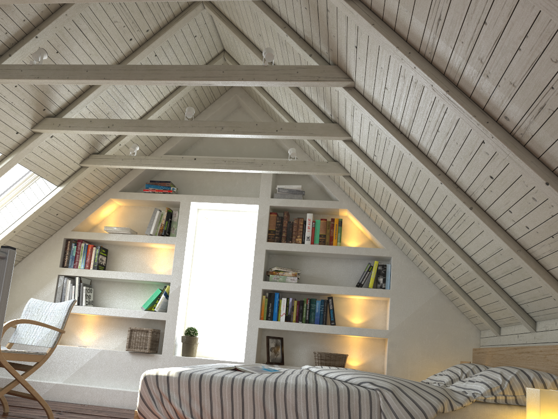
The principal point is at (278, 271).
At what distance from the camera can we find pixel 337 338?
4.01 m

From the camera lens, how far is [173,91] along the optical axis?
12.5 ft

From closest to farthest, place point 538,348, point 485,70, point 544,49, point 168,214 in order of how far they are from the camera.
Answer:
point 544,49 < point 485,70 < point 538,348 < point 168,214

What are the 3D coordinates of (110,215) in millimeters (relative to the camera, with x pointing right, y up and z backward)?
(-1572, 528, -4468)

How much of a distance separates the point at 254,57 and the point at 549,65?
2271mm

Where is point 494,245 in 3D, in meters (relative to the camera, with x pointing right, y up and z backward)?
(1.05, 0.13, -2.34)

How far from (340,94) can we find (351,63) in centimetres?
37

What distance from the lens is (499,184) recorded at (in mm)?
1895

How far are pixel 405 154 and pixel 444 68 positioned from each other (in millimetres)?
694

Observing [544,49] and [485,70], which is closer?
[544,49]

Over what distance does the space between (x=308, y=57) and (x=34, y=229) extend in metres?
2.84

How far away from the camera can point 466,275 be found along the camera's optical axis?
301cm

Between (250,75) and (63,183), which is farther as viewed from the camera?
(63,183)

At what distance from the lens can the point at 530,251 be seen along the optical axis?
2.09 metres

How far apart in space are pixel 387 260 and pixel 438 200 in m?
1.55

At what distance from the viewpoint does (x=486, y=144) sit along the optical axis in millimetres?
1764

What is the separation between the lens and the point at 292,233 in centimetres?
405

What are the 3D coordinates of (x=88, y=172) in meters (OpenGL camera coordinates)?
(-1.53, 0.80, -3.86)

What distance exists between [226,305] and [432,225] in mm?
2150

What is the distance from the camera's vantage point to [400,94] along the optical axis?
6.62ft

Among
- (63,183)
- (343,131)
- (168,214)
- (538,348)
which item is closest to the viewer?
(538,348)

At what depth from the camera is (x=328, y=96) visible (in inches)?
107
